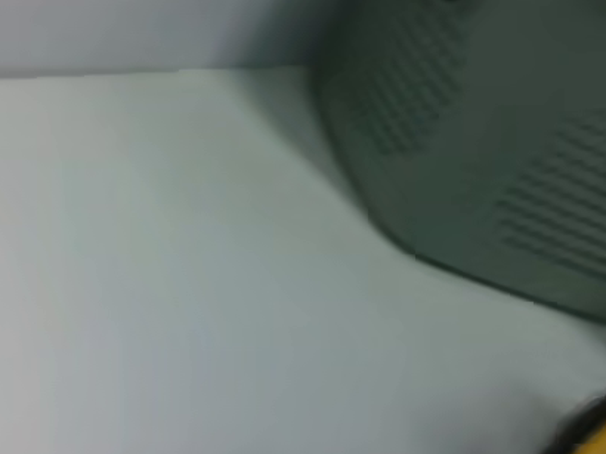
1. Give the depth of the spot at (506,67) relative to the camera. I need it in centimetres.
roughly 45.4 centimetres
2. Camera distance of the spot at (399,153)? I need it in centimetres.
roughly 50.0 centimetres
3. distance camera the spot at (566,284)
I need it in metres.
roughly 0.522 metres
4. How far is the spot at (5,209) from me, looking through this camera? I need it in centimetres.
roughly 35.7 centimetres
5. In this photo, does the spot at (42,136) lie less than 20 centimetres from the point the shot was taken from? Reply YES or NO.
NO
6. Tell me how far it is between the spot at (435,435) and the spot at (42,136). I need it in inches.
roughly 8.7 inches
